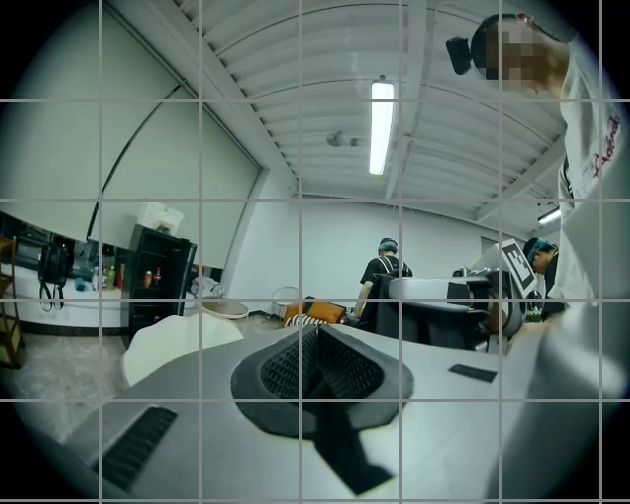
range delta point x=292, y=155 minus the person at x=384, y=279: 2.15m
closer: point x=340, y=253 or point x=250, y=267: point x=250, y=267
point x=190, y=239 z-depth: 1.47m
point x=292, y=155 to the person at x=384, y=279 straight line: 2.79m
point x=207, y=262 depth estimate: 1.76m
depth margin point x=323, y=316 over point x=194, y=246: 1.07m
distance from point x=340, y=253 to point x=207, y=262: 2.20m
